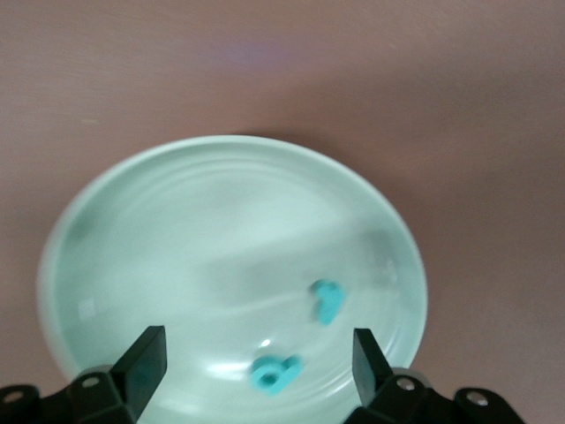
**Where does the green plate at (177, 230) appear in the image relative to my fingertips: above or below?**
above

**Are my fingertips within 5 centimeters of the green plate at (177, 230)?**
no

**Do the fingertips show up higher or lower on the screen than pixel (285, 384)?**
higher

